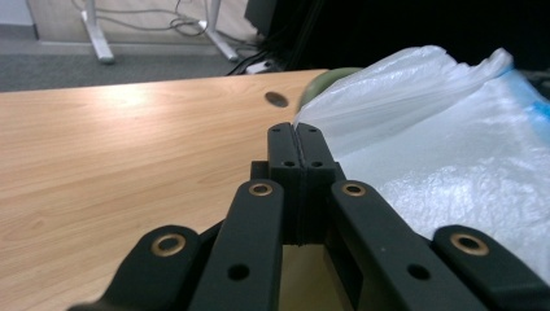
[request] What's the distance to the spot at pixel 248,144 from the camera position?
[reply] 16.7 in.
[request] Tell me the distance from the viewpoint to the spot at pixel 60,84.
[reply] 48.0 in.
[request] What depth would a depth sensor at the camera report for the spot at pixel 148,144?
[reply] 14.2 in.
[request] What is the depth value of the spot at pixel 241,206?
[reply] 2.8 in.
